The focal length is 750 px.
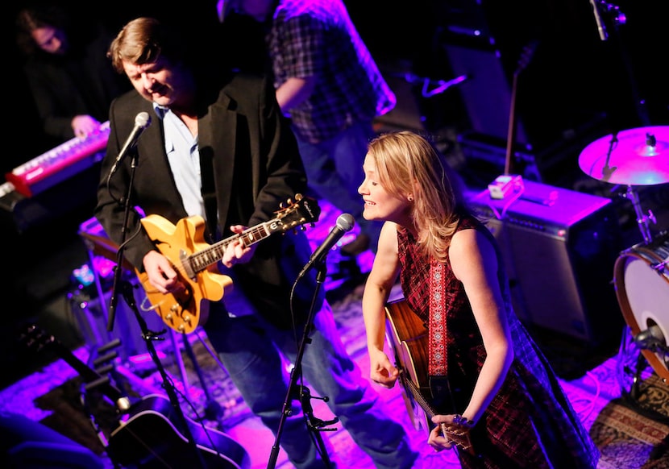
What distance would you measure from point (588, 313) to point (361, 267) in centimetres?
202

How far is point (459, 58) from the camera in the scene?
6746 millimetres

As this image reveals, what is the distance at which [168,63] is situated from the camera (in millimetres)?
3203

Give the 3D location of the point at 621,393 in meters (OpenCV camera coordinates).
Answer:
(1.56, 0.86, 4.06)

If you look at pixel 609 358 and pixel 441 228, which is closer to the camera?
pixel 441 228

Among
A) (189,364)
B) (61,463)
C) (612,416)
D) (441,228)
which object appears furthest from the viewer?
(189,364)

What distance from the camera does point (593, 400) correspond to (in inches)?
163

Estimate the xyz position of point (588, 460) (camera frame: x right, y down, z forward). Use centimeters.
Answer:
(95, 85, 281)

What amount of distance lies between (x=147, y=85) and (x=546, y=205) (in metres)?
2.56

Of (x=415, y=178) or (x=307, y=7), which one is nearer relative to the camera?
(x=415, y=178)

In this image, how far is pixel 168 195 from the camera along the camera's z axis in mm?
3510

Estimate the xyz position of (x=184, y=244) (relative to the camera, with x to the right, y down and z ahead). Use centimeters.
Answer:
(-69, 5, 346)

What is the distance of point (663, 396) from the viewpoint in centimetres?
400

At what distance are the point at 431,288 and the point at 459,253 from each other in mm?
212

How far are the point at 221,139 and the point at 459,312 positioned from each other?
130 centimetres

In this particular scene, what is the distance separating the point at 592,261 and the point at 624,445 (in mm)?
1110

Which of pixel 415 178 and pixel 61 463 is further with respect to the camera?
pixel 61 463

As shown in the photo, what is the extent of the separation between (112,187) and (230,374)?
3.53 feet

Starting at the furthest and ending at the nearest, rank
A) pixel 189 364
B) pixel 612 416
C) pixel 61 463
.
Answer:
pixel 189 364 > pixel 612 416 > pixel 61 463

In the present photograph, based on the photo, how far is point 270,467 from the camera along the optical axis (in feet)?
9.26

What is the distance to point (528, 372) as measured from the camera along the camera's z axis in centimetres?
273

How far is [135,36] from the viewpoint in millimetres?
3168

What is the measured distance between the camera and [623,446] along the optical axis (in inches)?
148
